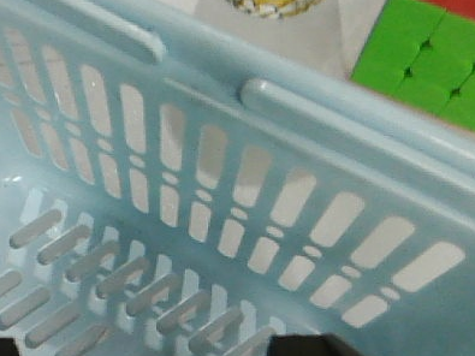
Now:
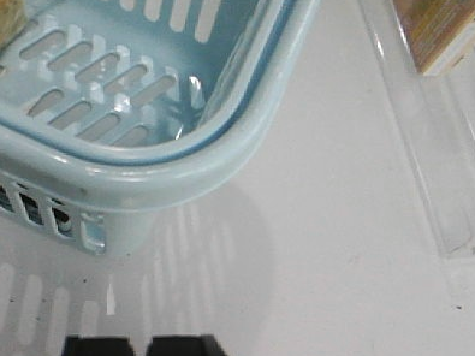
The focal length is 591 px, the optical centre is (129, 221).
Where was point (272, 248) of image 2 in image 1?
out of view
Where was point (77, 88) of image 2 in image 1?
out of view
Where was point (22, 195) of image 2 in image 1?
out of view
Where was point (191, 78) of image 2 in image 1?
hidden
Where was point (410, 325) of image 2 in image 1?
out of view
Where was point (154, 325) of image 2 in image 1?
out of view
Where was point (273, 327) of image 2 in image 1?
out of view
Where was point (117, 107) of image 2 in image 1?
out of view
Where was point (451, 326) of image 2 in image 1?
out of view
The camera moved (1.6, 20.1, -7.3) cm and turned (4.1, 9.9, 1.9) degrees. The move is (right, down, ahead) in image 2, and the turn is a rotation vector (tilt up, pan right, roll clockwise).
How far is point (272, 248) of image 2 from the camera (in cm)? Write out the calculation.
Same point in image 1: out of view, so can't triangulate
Depth ≈ 39.1 cm
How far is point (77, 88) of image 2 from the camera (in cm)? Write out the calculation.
Same point in image 1: out of view, so can't triangulate
Depth ≈ 42.0 cm
